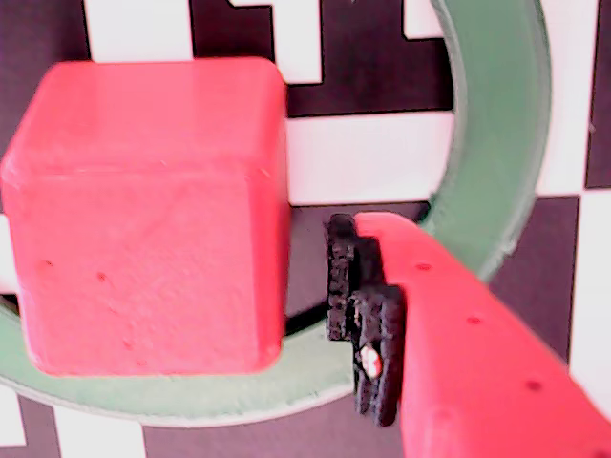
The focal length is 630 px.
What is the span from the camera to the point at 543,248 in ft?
0.267

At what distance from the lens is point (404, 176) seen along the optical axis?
7.7 centimetres

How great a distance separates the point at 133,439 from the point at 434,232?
5.5 centimetres

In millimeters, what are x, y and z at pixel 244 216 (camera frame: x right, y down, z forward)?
(-8, -1, 60)

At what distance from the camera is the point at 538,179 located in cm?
7.5

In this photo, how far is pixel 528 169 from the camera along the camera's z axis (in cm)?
7.4

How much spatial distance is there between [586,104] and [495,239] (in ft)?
0.065

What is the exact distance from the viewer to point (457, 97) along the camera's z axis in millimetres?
73

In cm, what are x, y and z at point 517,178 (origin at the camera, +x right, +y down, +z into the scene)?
(2.3, -0.6, 7.5)

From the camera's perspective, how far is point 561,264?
8.2cm

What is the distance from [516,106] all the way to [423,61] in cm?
1.2

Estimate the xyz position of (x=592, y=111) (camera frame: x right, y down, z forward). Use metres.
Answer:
(0.032, -0.014, 0.074)

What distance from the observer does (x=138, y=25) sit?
2.75 inches

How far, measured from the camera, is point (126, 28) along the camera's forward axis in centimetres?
7.0

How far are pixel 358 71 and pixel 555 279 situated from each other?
0.039 meters

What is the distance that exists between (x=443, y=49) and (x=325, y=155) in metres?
0.019

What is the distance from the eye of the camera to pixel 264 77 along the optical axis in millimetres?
69
